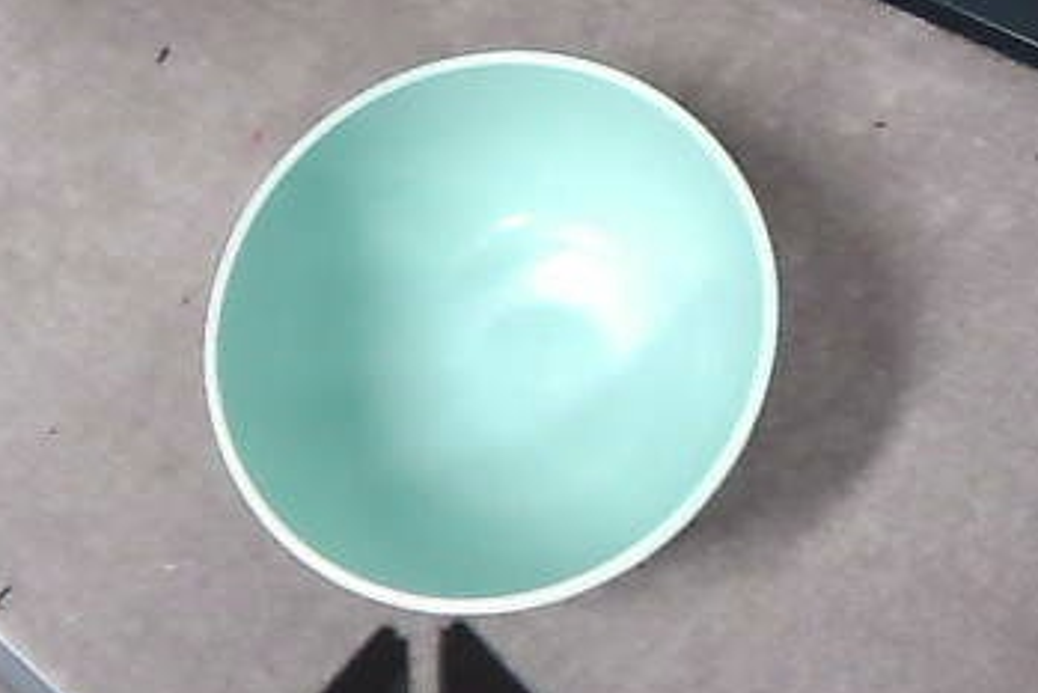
(1) distance from camera to the teal bowl?
Solution: 13.0in or so.
(2) Any idea how wide the teal bowl is?
Solution: My estimate is 4.9in.
